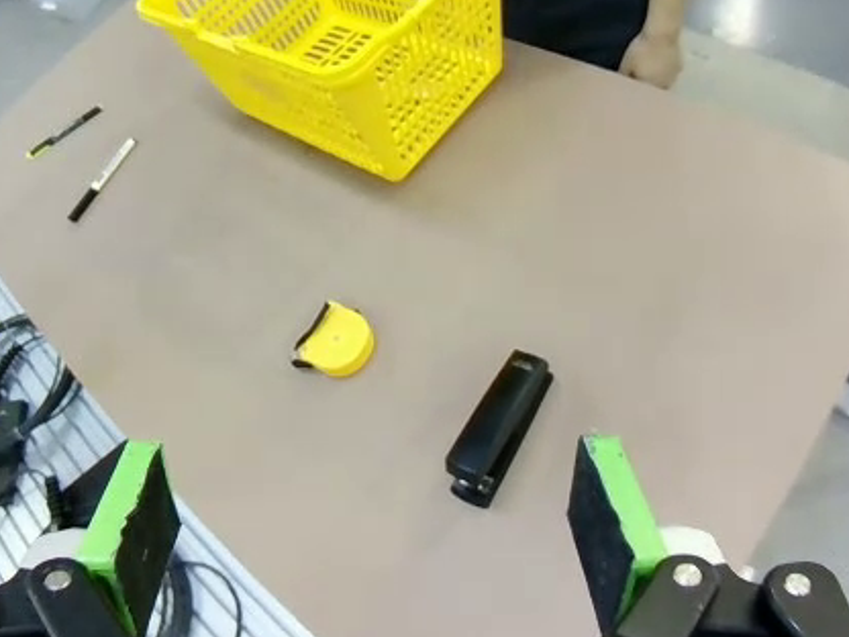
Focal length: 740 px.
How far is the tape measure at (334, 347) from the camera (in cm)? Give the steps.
Physical size ~ 6.2 cm
Edges: (322, 372), (354, 308)
Size in pixels = sqrt((354 - 322)**2 + (372 - 308)**2) = 72 px
Depth = focal length * physical size / size in pixels = 740 * 6.2 / 72 = 63.7 cm
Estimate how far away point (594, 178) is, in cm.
66.5
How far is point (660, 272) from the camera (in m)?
0.587
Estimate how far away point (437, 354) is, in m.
0.612
